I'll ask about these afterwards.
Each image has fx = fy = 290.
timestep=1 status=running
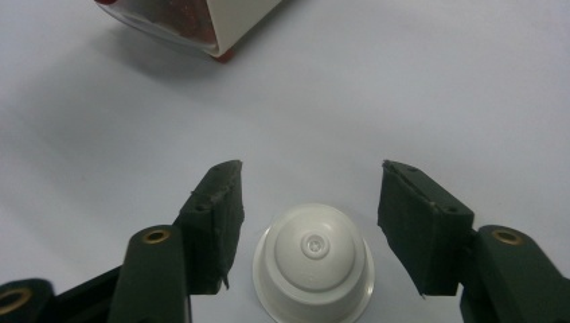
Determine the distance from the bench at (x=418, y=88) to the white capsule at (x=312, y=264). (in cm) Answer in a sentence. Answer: Taking depth into account, the bench at (x=418, y=88) and the white capsule at (x=312, y=264) are 14.2 cm apart.
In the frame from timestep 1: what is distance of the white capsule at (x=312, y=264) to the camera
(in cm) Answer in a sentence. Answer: The camera depth at the white capsule at (x=312, y=264) is 10.2 cm.
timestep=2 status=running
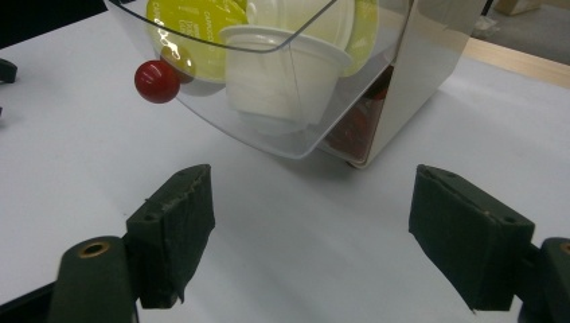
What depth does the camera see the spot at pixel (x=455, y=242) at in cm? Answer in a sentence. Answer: The camera sees the spot at pixel (x=455, y=242) at a depth of 7.7 cm.
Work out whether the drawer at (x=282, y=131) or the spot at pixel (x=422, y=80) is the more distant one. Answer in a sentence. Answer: Of the drawer at (x=282, y=131) and the spot at pixel (x=422, y=80), the one with the larger depth is the spot at pixel (x=422, y=80).
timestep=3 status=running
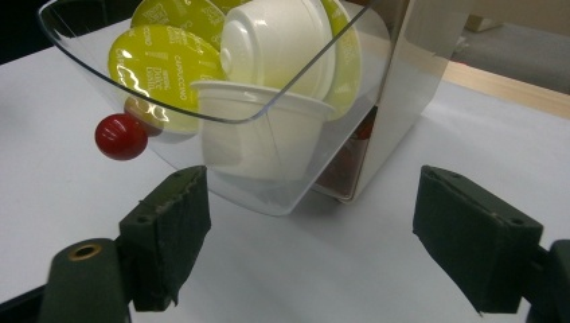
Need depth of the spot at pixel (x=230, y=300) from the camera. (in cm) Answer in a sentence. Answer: The distance from the camera to the spot at pixel (x=230, y=300) is 18.1 cm.
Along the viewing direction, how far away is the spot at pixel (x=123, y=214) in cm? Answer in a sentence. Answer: The spot at pixel (x=123, y=214) appears at a camera distance of 22.3 cm.
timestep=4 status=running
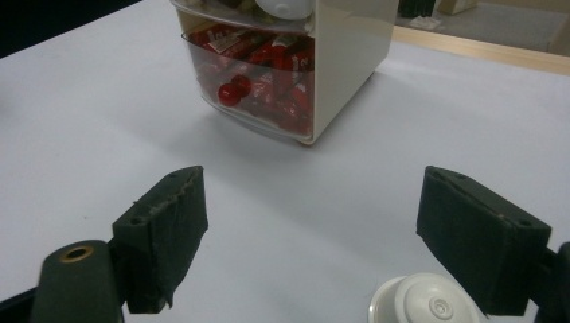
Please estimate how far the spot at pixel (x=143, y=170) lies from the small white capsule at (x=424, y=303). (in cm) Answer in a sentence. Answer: The spot at pixel (x=143, y=170) and the small white capsule at (x=424, y=303) are 22.4 cm apart.
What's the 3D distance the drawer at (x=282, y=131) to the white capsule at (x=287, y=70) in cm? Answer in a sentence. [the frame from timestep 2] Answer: A string stretched from the drawer at (x=282, y=131) to the white capsule at (x=287, y=70) would measure 2.5 cm.
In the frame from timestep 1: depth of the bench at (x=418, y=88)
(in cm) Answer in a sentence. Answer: Along the camera's viewing axis, the bench at (x=418, y=88) is 18.7 cm out.
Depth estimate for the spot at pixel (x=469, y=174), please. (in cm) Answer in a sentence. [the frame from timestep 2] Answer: The camera sees the spot at pixel (x=469, y=174) at a depth of 23.1 cm.
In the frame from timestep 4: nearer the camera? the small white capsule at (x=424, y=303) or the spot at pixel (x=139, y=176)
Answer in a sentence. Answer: Depth-wise, of the small white capsule at (x=424, y=303) and the spot at pixel (x=139, y=176), the nearer is the small white capsule at (x=424, y=303).
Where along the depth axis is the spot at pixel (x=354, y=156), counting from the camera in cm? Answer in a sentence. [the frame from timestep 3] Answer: The spot at pixel (x=354, y=156) sits 17.2 cm from the camera.
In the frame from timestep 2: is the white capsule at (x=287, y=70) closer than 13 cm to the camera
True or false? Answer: true
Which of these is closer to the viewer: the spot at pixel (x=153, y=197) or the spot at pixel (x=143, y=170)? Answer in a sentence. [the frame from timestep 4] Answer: Checking the spot at pixel (x=153, y=197) against the spot at pixel (x=143, y=170), the one with less depth is the spot at pixel (x=153, y=197).
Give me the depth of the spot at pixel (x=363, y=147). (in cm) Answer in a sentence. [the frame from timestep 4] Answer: The spot at pixel (x=363, y=147) sits 25.0 cm from the camera.
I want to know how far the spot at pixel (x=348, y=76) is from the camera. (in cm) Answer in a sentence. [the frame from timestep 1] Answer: The spot at pixel (x=348, y=76) sits 19.6 cm from the camera.
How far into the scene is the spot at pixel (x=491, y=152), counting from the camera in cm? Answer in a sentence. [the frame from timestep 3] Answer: The distance from the camera to the spot at pixel (x=491, y=152) is 26.3 cm.
